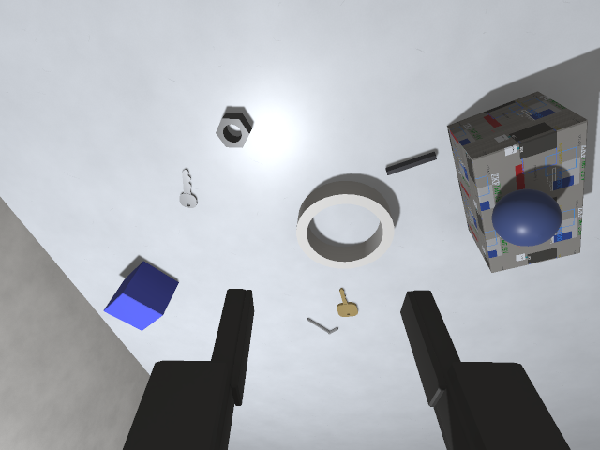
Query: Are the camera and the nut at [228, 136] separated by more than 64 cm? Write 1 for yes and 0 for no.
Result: 0
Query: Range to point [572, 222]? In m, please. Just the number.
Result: 0.245
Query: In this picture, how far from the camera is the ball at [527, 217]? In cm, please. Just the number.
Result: 20.5
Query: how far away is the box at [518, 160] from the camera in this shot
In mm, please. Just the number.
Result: 217
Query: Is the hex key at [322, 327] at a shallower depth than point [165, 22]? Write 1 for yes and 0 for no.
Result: 0
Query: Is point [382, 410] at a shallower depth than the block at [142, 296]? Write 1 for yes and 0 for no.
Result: 0
